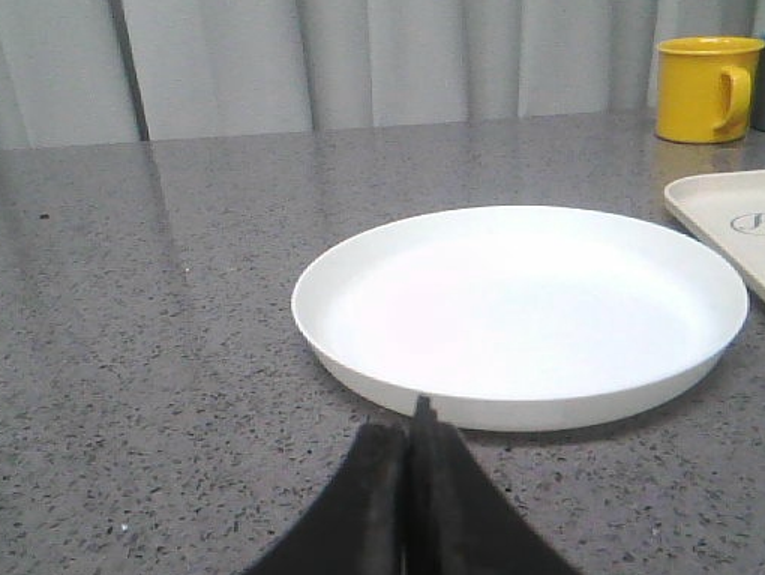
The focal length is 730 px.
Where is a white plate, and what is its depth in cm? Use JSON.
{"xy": [534, 319], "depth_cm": 32.4}
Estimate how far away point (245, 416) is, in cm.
26.9
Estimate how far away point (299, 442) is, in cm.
25.3
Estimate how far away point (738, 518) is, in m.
0.209
